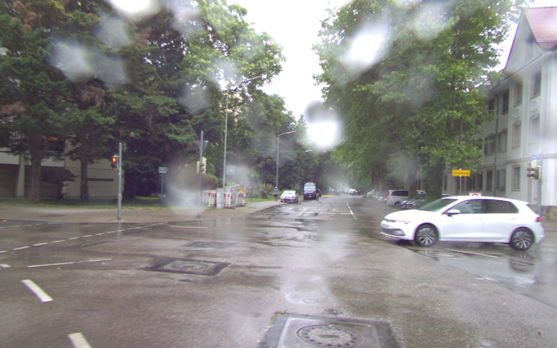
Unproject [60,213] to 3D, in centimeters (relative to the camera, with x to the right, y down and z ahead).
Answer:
(-1075, 188, 1910)

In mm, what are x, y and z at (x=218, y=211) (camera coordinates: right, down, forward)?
(-3711, 2228, 24895)

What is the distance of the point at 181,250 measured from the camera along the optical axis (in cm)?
925

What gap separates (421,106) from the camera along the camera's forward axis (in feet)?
91.1

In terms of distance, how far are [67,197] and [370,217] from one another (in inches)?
893

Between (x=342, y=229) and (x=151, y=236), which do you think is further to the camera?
(x=342, y=229)

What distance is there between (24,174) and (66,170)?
23.7 ft

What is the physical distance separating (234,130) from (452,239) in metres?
21.1

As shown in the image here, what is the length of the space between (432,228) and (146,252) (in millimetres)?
7792

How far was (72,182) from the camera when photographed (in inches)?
1372

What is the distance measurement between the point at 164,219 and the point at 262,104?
14.0m

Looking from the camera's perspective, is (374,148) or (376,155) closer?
(374,148)

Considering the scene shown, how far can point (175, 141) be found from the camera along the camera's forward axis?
2394 centimetres

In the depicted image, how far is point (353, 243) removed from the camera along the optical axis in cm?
1174

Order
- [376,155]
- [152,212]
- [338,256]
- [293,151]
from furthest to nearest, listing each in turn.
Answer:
[293,151]
[376,155]
[152,212]
[338,256]

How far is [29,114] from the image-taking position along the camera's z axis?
19832 millimetres

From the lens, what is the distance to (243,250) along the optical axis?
978 centimetres

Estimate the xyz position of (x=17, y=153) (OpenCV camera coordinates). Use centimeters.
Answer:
(-1778, -139, 2621)

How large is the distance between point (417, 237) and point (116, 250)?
26.7 feet

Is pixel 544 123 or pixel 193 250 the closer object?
pixel 193 250

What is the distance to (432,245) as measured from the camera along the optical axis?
464 inches

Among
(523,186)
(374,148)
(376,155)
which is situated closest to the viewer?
(523,186)

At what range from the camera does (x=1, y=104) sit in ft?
70.3
